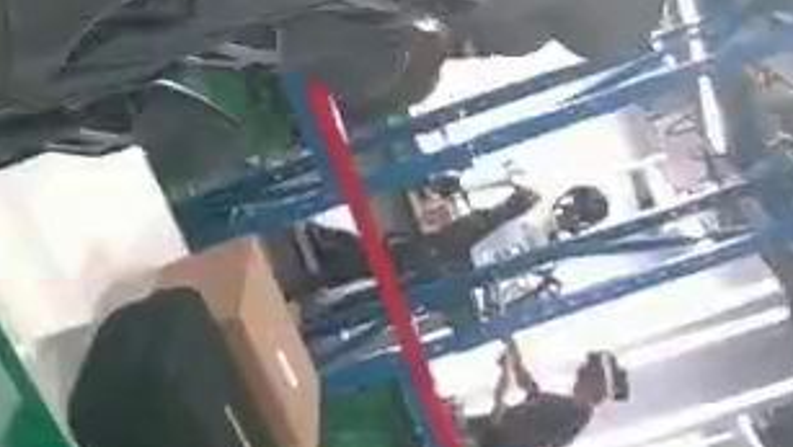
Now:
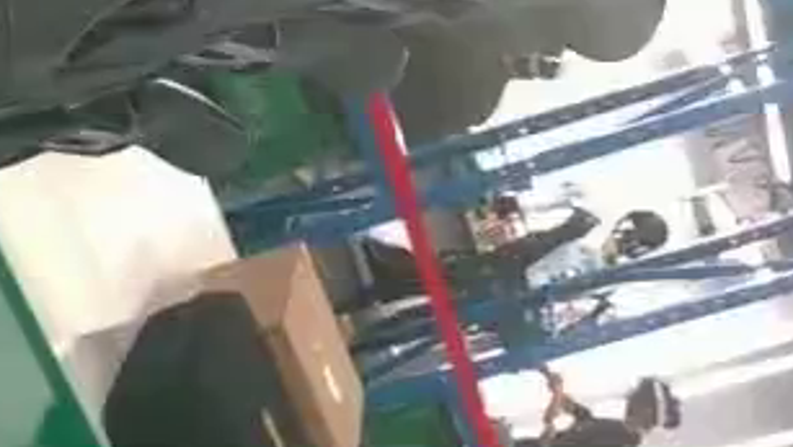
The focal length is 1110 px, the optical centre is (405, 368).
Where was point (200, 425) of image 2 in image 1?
[164, 419]
